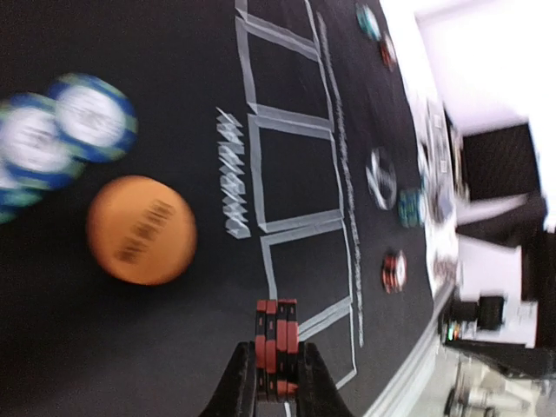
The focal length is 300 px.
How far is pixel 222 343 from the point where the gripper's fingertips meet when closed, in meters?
0.071

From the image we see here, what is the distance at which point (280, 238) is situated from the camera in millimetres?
193

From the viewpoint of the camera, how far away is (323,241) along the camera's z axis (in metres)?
0.228

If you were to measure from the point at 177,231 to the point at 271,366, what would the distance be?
0.083 meters

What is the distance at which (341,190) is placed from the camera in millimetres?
252

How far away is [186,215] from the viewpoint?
0.469 feet

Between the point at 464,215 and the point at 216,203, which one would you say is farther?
the point at 464,215

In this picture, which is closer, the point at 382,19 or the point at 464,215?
the point at 382,19

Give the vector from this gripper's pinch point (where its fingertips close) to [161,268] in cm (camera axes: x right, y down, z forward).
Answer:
(-5.4, -2.2, 3.6)

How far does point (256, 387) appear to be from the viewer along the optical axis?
0.065 meters

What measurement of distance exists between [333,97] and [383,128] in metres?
0.114

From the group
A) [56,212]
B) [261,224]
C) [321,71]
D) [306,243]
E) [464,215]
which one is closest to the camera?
[56,212]

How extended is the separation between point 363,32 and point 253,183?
307mm

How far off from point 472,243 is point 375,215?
0.593 m

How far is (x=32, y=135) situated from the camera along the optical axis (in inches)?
3.45

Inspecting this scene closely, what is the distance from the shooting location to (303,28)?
238mm

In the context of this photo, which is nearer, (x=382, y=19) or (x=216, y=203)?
(x=216, y=203)

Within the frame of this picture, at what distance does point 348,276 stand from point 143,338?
18.1 centimetres

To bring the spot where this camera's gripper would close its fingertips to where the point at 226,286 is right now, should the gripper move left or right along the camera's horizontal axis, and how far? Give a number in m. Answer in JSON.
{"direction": "left", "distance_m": 0.027}

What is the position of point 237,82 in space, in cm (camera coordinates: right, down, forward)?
(-2.4, -7.8, 17.7)

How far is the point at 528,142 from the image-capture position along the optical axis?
526 millimetres

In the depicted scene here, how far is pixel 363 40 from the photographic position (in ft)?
1.113

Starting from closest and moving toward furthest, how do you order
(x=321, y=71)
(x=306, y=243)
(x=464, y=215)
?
(x=306, y=243) → (x=321, y=71) → (x=464, y=215)

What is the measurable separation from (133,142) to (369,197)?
23.2cm

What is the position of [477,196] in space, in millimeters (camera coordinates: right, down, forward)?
(509, -21, 627)

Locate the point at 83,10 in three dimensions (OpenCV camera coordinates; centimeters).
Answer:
(-9.7, -9.8, 10.5)

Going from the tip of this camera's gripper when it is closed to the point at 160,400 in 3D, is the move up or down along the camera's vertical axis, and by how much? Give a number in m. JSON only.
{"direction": "down", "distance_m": 0.047}
